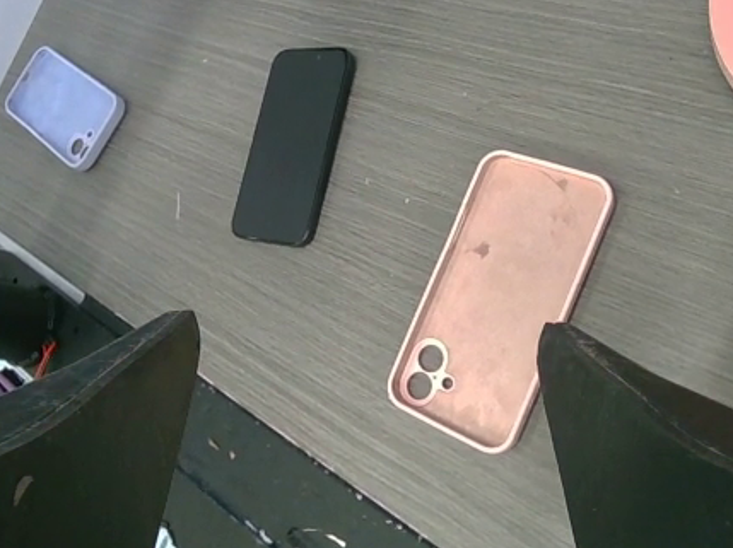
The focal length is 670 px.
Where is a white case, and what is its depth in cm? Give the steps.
Pixel: (72, 111)
Edge pixels: (41, 140), (88, 73)
Size in the image = √((88 - 41)² + (140 - 73)²) = 82 px
Real size ≈ 7.8 cm
Depth = focal length × real size / size in the image = 670 × 7.8 / 82 = 63.7 cm
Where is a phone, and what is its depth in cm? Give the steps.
Pixel: (513, 265)
Edge pixels: (444, 431), (554, 165)
Size in the image = √((554 - 444)² + (431 - 165)²) = 288 px
Real size ≈ 16.7 cm
Depth = focal length × real size / size in the image = 670 × 16.7 / 288 = 38.9 cm
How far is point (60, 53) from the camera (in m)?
0.650
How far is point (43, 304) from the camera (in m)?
0.542
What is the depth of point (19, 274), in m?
0.589
